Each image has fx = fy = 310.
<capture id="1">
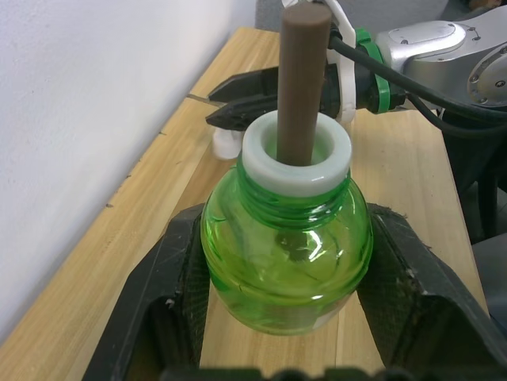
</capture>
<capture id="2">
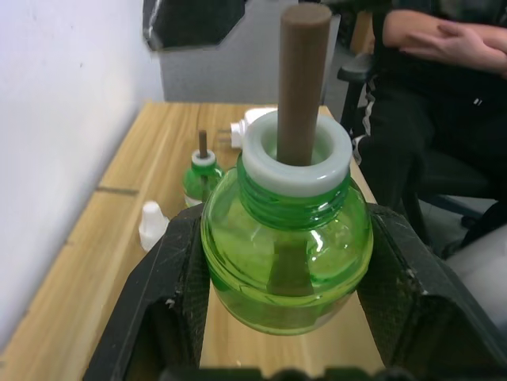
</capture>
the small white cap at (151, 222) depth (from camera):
241 mm
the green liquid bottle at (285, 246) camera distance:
67 mm
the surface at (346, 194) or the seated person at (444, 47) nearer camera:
The surface at (346, 194)
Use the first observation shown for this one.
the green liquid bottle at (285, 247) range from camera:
66 mm
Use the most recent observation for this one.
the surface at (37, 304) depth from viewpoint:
225 mm
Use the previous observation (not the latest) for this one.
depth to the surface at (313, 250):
66 mm
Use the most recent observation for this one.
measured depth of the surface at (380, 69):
888 mm
